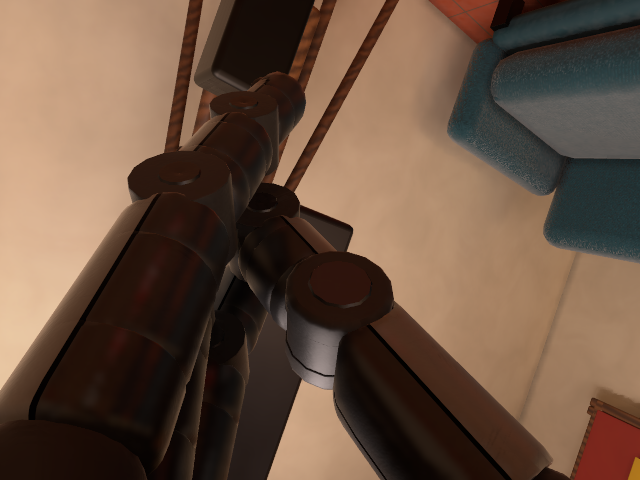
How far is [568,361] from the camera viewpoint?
273.5cm

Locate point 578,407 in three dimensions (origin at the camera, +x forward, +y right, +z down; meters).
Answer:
(2.617, 1.565, 1.014)

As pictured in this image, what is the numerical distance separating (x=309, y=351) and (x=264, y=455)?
394 mm

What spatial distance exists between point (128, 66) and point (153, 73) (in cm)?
7.4

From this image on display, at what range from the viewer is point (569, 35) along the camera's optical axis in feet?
5.038

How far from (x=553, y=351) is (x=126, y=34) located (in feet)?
9.612

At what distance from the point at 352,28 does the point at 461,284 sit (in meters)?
1.400

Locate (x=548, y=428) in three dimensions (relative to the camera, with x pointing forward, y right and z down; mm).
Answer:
(2715, 1436, 1184)

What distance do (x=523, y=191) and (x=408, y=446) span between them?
2699 millimetres

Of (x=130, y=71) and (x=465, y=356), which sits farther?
(x=465, y=356)

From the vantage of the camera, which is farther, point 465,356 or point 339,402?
point 465,356

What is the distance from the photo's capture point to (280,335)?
1.353ft

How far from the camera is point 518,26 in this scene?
1.647m

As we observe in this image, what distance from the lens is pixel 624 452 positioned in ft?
7.429

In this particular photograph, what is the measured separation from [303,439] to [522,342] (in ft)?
5.212

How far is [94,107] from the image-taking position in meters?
1.319

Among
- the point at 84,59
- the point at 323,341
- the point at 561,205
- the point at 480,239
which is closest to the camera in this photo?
the point at 323,341

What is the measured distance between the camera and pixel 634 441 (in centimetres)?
224.4

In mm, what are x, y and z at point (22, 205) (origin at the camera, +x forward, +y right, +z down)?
(1266, -872, -101)

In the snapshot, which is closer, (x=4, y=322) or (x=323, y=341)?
(x=323, y=341)

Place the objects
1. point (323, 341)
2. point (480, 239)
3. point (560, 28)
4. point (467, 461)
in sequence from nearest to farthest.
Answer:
point (467, 461), point (323, 341), point (560, 28), point (480, 239)

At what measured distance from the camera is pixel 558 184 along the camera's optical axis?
2101 mm

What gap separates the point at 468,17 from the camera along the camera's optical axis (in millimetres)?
1924
